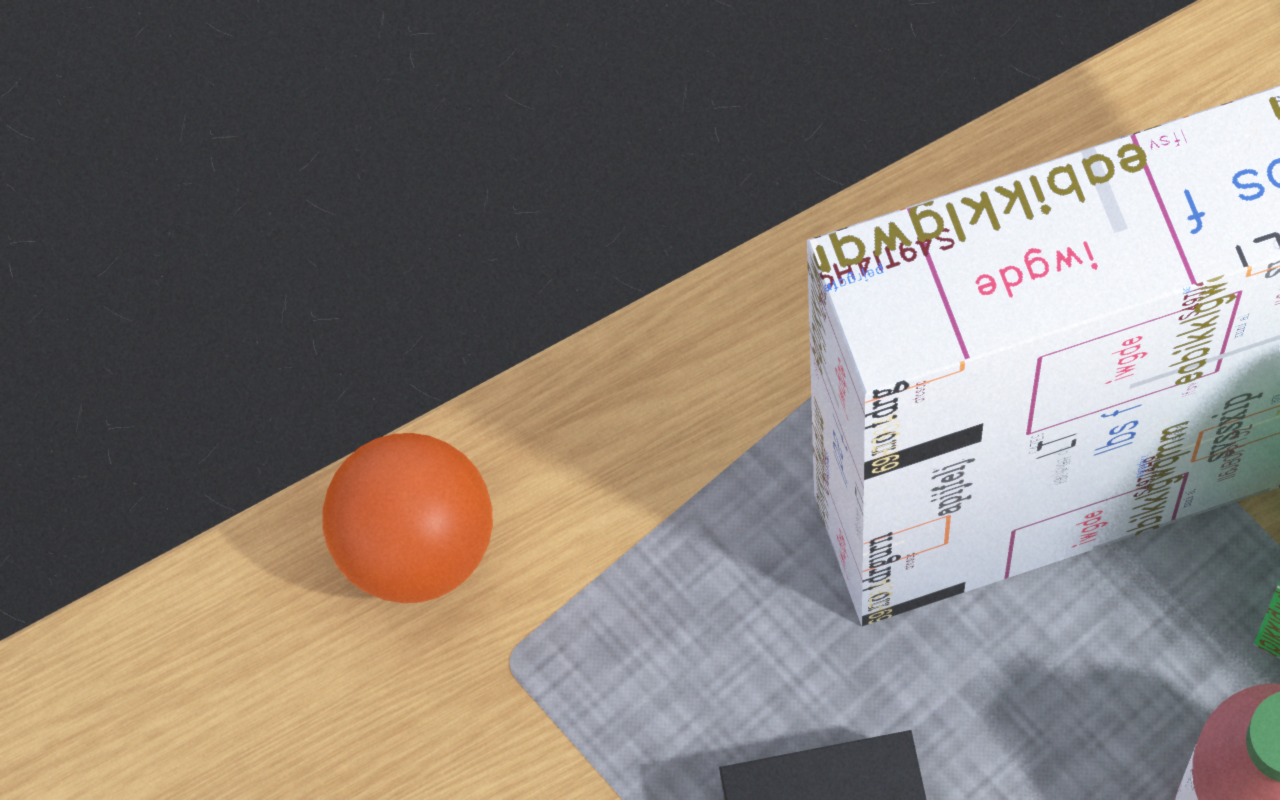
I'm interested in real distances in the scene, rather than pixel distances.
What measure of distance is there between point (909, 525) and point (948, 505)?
1.7cm

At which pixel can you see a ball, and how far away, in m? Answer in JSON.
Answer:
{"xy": [407, 518], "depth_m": 1.325}

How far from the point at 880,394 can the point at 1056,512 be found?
21.2 centimetres

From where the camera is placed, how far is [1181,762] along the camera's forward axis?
52.81 inches

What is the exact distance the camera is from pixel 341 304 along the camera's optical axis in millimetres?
2279

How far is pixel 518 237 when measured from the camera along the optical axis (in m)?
2.288

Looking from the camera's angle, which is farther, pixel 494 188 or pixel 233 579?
pixel 494 188

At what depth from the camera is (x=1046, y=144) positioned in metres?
1.432

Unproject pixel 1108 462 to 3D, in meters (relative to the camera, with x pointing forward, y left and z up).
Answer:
(1.267, -0.171, -0.023)

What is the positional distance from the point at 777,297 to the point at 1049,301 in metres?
0.309

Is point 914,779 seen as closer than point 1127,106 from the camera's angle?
Yes

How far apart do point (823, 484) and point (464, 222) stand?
3.248 feet

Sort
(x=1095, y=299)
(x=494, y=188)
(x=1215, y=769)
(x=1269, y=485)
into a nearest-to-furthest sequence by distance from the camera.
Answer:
(x=1095, y=299), (x=1215, y=769), (x=1269, y=485), (x=494, y=188)

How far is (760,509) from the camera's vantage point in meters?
1.385

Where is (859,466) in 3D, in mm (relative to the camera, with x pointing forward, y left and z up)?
(1192, -75, -23)

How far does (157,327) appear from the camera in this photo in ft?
7.484

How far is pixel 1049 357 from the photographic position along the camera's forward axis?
1134 mm

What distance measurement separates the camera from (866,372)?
3.649ft
